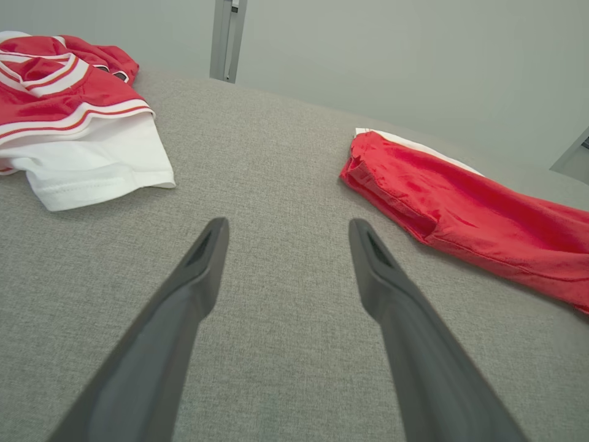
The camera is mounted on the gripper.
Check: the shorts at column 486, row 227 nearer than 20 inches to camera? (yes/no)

yes

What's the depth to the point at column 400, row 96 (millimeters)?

729

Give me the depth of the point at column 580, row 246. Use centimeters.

25.4

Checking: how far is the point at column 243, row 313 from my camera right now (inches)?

7.4

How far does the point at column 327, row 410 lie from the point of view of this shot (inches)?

6.8

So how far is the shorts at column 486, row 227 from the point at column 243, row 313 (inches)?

8.9

